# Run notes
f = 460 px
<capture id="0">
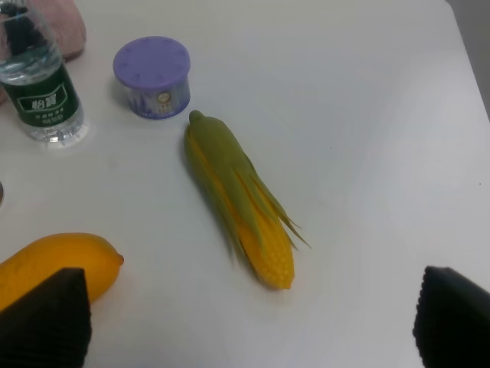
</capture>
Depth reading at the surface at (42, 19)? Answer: 15.8 in.
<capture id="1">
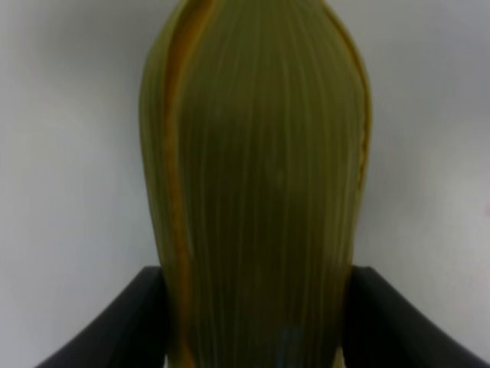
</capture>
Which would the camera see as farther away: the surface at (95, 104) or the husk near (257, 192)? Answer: The surface at (95, 104).
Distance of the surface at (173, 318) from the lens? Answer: 4.1 in.
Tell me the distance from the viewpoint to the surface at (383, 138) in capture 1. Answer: 5.6 in.
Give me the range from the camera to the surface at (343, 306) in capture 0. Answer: 14.9 in.
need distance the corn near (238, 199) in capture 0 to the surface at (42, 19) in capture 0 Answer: 9.0 in.
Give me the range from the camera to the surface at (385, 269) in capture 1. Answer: 5.9 in.
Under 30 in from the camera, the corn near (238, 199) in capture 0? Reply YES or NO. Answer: YES.
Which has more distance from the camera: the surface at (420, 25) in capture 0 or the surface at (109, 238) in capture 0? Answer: The surface at (420, 25) in capture 0.
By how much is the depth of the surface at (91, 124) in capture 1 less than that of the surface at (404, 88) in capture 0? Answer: 15.3 in.
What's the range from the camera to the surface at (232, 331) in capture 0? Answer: 14.4 in.
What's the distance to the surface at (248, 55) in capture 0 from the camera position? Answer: 22.9 in.
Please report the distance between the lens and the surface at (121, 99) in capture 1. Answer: 5.8 in.
